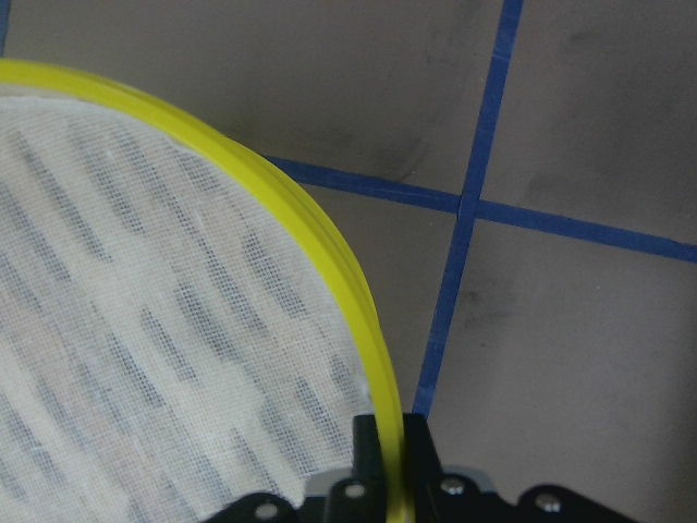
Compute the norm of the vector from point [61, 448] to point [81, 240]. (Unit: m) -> approx 0.073 m
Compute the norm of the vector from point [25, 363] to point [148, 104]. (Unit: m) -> approx 0.105 m
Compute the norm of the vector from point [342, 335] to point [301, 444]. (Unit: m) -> approx 0.042 m
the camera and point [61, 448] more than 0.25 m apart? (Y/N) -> N.
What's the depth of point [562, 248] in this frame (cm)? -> It's about 27.1 cm away.
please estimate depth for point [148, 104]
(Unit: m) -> 0.122 m or so.
